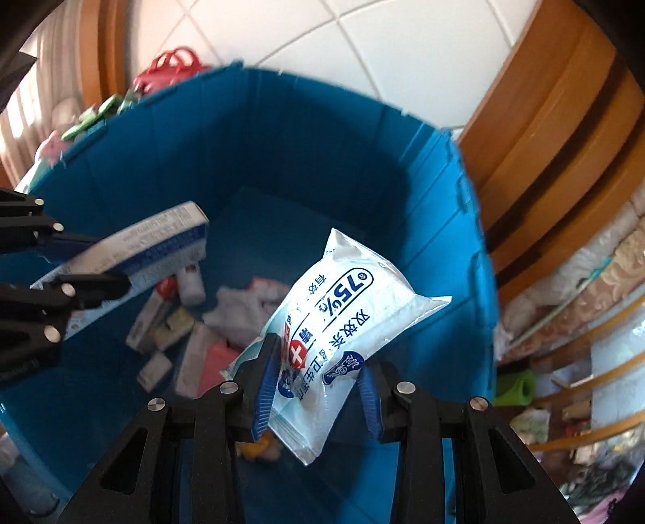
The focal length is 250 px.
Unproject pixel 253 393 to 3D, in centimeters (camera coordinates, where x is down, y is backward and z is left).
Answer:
(3.9, -7.2, 2.2)

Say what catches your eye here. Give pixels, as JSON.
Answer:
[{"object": "box", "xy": [133, 250]}]

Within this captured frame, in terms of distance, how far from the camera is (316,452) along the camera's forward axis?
0.106 meters

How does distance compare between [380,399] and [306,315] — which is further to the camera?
[306,315]

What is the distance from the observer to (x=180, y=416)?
0.060 metres

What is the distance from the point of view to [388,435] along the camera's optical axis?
0.062m

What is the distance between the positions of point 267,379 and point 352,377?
38mm

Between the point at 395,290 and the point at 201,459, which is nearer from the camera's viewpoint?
the point at 201,459

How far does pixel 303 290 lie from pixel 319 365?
33 millimetres

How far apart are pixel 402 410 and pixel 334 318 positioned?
1.76 inches

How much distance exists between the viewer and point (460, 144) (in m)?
0.456

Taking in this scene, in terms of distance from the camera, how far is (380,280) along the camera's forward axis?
93mm

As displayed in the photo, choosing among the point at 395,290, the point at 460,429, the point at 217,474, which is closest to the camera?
the point at 217,474

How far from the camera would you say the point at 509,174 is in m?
0.443

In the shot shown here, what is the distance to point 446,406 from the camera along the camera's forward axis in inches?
2.65

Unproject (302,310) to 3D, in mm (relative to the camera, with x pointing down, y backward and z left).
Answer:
(16, -106, 8)

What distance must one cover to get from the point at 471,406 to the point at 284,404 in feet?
0.294

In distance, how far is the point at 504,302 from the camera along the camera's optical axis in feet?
2.308
